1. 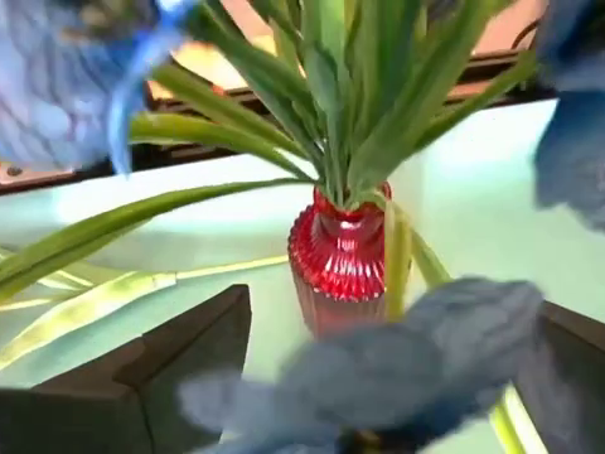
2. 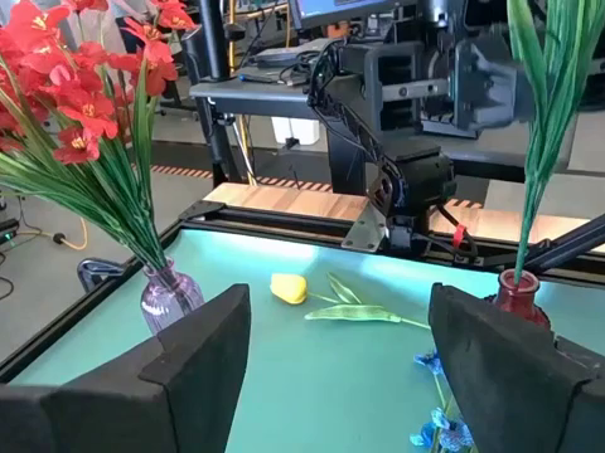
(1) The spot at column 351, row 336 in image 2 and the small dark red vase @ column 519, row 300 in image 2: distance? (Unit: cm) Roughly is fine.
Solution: about 19 cm
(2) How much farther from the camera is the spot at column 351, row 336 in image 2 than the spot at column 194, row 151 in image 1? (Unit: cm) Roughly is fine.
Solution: 15 cm
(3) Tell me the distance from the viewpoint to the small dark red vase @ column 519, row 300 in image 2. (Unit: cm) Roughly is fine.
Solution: about 31 cm
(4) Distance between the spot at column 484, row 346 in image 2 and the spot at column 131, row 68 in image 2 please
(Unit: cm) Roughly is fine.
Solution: about 30 cm
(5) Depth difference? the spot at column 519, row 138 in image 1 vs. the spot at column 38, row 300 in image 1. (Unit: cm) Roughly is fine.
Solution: about 8 cm
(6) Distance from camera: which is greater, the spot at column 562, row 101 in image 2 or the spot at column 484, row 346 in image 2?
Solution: the spot at column 562, row 101 in image 2
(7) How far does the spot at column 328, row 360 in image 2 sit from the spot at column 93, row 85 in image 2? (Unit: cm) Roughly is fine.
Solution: about 32 cm
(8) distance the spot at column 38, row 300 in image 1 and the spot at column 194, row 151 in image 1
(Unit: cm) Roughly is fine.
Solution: about 13 cm
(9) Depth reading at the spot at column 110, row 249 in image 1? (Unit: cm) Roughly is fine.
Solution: about 28 cm
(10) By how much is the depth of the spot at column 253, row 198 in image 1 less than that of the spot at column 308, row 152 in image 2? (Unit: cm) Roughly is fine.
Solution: 268 cm
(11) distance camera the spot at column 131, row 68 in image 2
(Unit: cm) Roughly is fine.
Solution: about 29 cm
